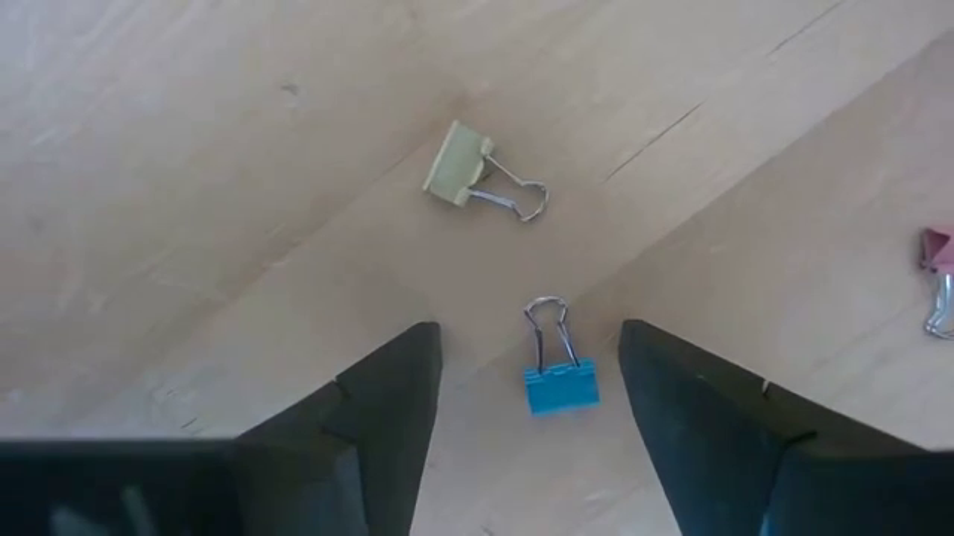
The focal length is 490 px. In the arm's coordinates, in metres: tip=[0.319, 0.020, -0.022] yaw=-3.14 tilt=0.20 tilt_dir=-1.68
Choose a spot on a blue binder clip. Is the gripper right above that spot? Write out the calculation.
Blue binder clip: pixel (562, 378)
Spot straight below the gripper: (525, 351)
Offset right in the image ≈ 0.006 m
Offset up in the image ≈ -0.001 m
Image right, in the arm's axes = (cos(yaw), sin(yaw)) = (cos(-3.14), sin(-3.14)) = (-1.000, -0.002)
Image up, in the arm's axes = (-sin(yaw), cos(yaw)) = (0.002, -1.000)
Move = offset right * image right + offset up * image up = 0.006 * (-1.000, -0.002) + (-0.001) * (0.002, -1.000) = (-0.006, 0.001) m
Goal = tip + move = (0.319, 0.020) + (-0.006, 0.001) = (0.313, 0.021) m
Distance to move = sqrt((-0.006)^2 + 0.001^2) = 0.006 m
Lined up (within 0.02 m)? 0.006 < 0.02, so yes
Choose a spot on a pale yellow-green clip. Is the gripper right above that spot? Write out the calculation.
Pale yellow-green clip: pixel (458, 164)
Spot straight below the gripper: (525, 351)
Offset right in the image ≈ -0.015 m
Offset up in the image ≈ 0.041 m
Image right, in the arm's axes = (cos(yaw), sin(yaw)) = (cos(-3.14), sin(-3.14)) = (-1.000, -0.002)
Image up, in the arm's axes = (-sin(yaw), cos(yaw)) = (0.002, -1.000)
Move = offset right * image right + offset up * image up = -0.015 * (-1.000, -0.002) + 0.041 * (0.002, -1.000) = (0.015, -0.041) m
Goal = tip + move = (0.319, 0.020) + (0.015, -0.041) = (0.334, -0.021) m
Distance to move = sqrt(0.015^2 + (-0.041)^2) = 0.044 m
Lined up (within 0.02 m)? 0.044 >= 0.02, so no
